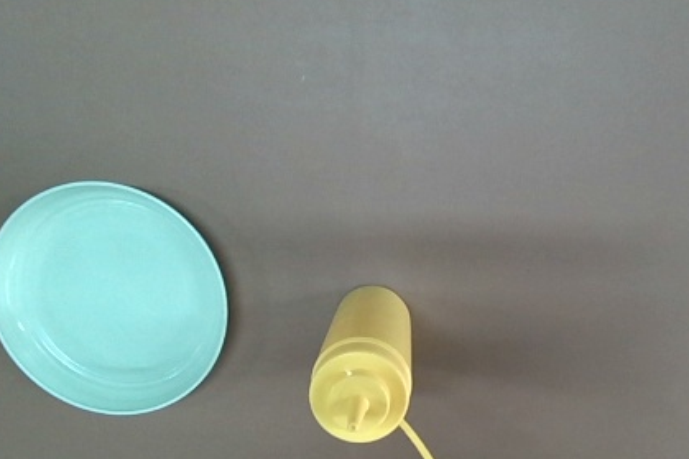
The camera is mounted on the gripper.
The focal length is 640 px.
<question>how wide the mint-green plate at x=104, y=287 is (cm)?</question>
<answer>19.9 centimeters</answer>
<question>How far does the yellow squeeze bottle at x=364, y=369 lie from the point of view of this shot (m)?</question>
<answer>0.388 meters</answer>
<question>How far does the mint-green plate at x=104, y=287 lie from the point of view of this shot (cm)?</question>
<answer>53.6 centimeters</answer>
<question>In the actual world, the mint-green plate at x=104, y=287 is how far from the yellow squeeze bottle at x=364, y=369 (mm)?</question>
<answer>283 millimeters</answer>
